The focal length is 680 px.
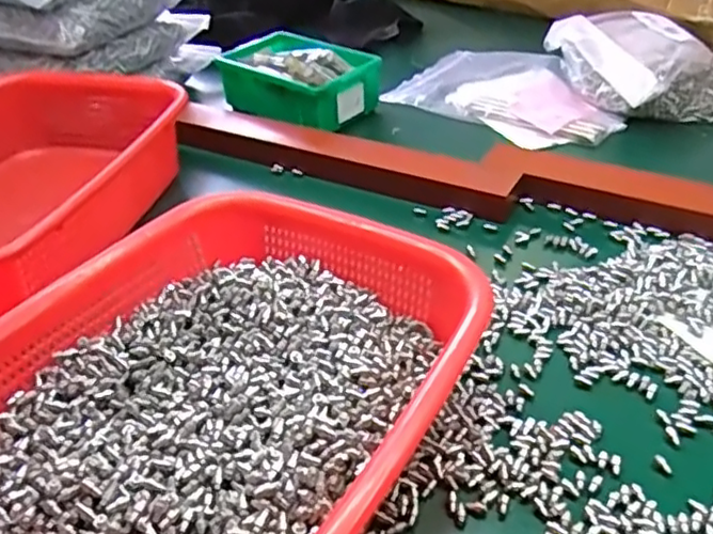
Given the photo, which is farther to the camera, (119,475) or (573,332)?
(573,332)

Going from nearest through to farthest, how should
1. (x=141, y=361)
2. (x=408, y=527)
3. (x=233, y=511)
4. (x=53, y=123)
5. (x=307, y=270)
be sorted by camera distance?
(x=233, y=511), (x=408, y=527), (x=141, y=361), (x=307, y=270), (x=53, y=123)

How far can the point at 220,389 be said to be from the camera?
0.34 meters

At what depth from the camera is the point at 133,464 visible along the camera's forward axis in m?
0.30

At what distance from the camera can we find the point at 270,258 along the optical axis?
421 millimetres

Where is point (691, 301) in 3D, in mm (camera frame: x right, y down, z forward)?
(207, 21, 422)

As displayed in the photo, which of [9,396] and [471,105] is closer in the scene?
[9,396]

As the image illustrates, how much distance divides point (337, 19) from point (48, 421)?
684mm

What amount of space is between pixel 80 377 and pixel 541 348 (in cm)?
25.6

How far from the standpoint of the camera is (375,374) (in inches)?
13.39

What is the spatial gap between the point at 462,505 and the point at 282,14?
28.24 inches

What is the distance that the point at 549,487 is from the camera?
0.33m

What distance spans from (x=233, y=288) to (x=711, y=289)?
0.30 metres

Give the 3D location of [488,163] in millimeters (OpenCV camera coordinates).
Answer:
(107, -84, 554)

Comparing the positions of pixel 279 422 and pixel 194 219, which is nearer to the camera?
pixel 279 422

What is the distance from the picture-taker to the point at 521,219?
0.53 meters

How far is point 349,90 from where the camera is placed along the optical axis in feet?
2.15

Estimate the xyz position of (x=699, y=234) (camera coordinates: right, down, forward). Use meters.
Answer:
(0.246, -0.023, 0.490)

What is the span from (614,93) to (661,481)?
407mm

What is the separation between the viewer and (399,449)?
26.8 cm

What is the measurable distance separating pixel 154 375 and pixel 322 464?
0.358ft

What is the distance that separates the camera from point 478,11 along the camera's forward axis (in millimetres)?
972

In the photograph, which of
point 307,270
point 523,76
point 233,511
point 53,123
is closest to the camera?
point 233,511
